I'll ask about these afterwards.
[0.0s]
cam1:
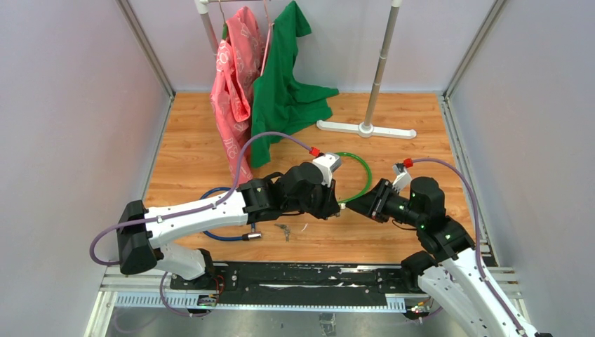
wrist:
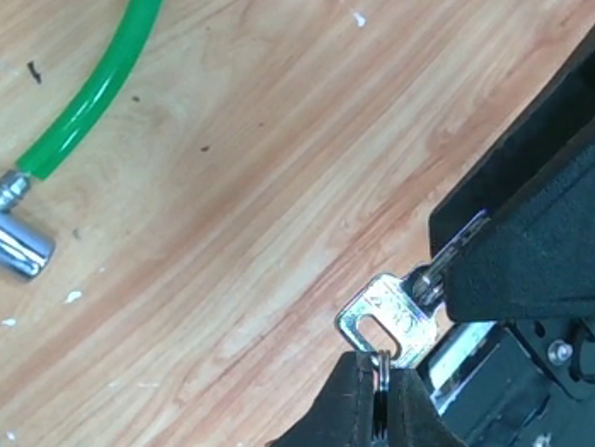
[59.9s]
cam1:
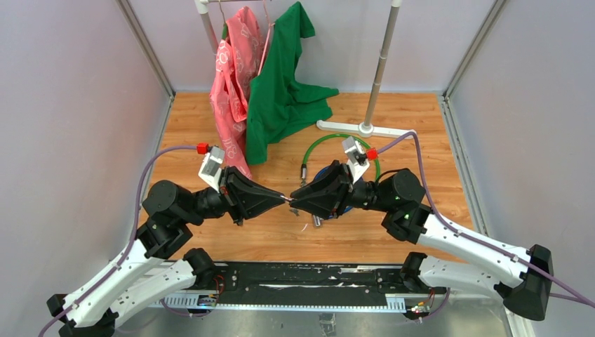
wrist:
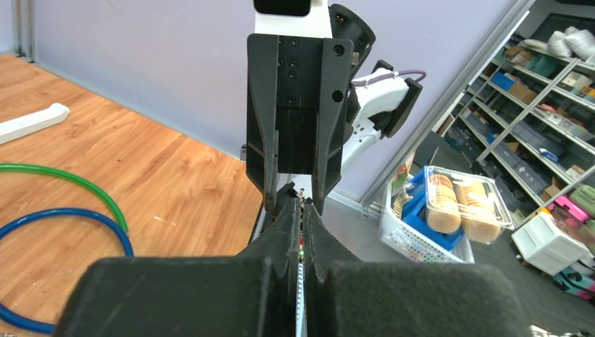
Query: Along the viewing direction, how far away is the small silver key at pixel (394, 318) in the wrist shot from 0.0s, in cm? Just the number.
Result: 14.6
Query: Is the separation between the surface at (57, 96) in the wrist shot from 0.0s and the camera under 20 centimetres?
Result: No.
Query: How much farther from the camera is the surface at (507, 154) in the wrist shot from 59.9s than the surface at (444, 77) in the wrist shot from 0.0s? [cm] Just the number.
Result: 389.1
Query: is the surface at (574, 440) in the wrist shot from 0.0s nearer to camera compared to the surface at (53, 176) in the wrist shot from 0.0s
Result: No.
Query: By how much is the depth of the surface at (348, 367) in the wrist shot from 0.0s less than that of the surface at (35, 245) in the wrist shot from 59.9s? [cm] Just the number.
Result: 30.8
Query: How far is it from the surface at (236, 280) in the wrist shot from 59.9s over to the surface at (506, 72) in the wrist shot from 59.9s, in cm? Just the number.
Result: 594.7
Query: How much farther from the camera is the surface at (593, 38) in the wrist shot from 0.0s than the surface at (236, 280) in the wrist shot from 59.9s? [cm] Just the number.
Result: 11.5
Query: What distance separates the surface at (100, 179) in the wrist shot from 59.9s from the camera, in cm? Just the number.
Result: 57.7
